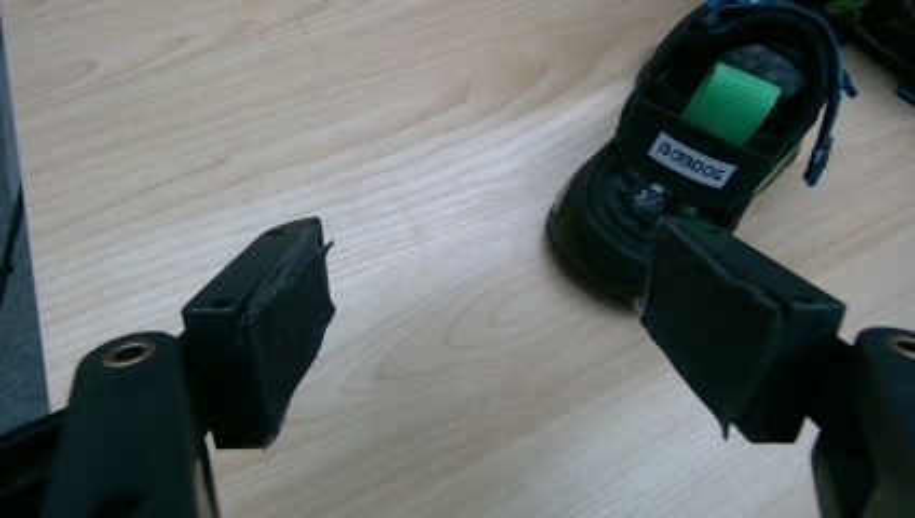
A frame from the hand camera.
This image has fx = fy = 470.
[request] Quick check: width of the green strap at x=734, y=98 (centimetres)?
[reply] 2.0 cm
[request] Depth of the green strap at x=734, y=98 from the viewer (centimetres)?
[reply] 13.4 cm
